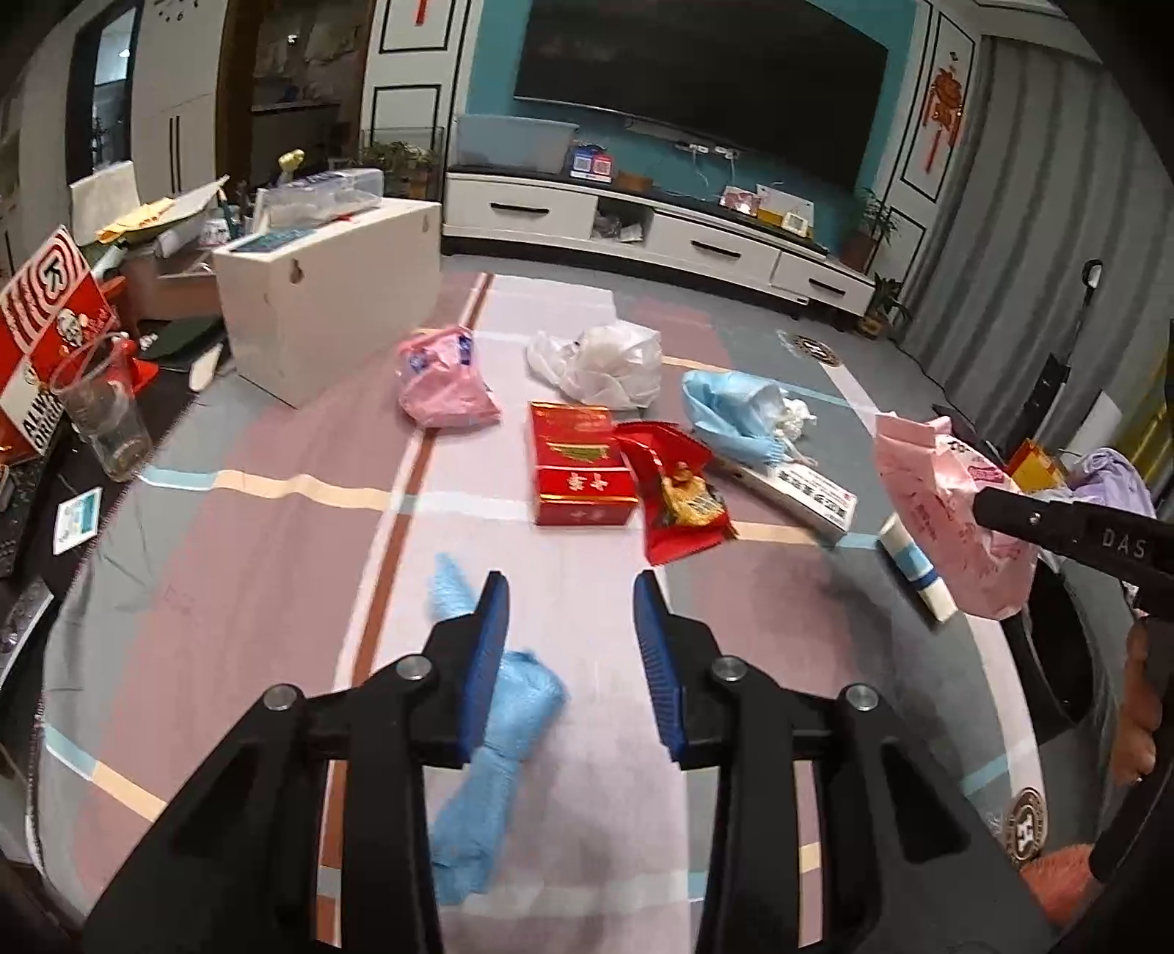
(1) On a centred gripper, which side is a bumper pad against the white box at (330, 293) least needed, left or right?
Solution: right
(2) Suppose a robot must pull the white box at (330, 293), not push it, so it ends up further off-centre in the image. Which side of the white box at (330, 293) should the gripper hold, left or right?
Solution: left
